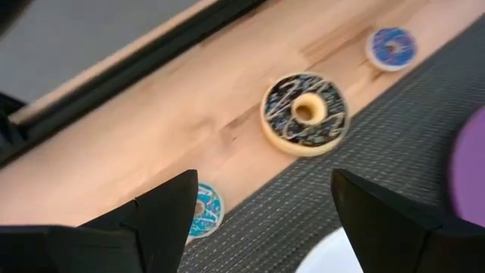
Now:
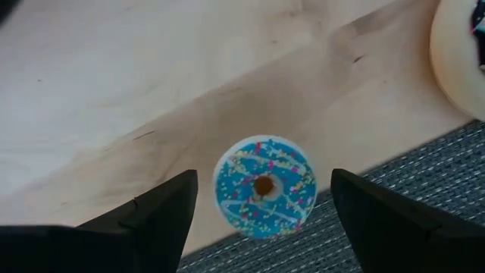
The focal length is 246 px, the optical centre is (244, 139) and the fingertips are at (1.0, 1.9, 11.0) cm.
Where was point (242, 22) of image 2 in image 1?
[176, 133]
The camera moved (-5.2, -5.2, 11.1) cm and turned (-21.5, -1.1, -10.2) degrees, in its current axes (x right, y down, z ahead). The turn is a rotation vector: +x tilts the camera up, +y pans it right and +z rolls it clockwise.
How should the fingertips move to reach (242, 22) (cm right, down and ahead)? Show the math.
Same point in image 1: (176, 133)
Lens distortion: small
Without the rotation = (176, 133) rotated by (21.5, 1.1, 10.2) degrees = (186, 23)
Parallax in x = 186 - 242 = -56 px
Pixels from centre = 186 - 244 = -58 px
Depth = (focal length * move right - pixels from centre * move ahead) / parallax = (246 * (-5.2) - (-58) * 11.1) / (-56) = (-1279.2 - (-643.8)) / (-56) = -635.4 / (-56) = 11.3 cm
Right of the camera = (x - centre x) * depth / focal length = (242 - 244) * 11.3 / 246 = -0.1 cm
Down from the camera = (y - centre y) * depth / focal length = (22 - 139) * 11.3 / 246 = -5.4 cm
Offset = (right, down, depth) - fingertips = (-0.1, -5.4, 11.3) - (1.0, 1.9, 11.0) = (-1.1, -7.3, 0.3) cm
Between the fingers? no
